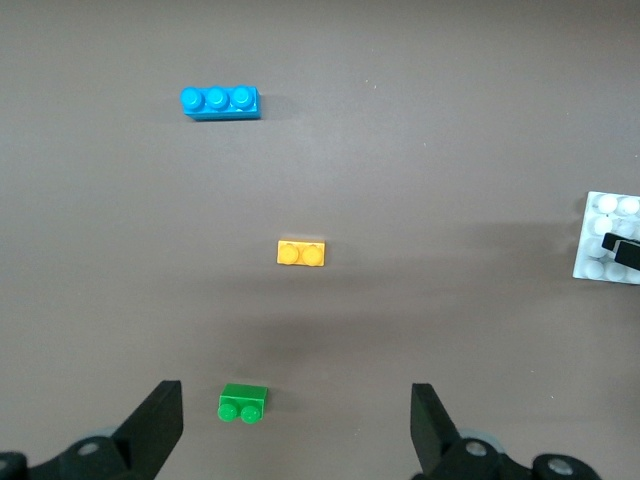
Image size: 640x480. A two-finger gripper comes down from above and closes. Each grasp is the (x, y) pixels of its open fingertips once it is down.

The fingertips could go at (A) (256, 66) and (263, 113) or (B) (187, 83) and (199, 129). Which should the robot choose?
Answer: B

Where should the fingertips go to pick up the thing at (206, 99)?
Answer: [[222, 84], [224, 123]]

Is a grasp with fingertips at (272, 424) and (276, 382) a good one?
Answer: No

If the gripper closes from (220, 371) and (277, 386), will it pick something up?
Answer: No

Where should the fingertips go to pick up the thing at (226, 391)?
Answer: [[240, 421], [248, 380]]

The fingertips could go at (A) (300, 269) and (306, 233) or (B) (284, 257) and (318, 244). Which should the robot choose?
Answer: A

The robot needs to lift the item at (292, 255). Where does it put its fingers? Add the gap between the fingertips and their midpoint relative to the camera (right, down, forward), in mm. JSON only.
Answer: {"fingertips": [[300, 268], [302, 233]], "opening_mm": 51, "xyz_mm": [-30, 10, 545]}

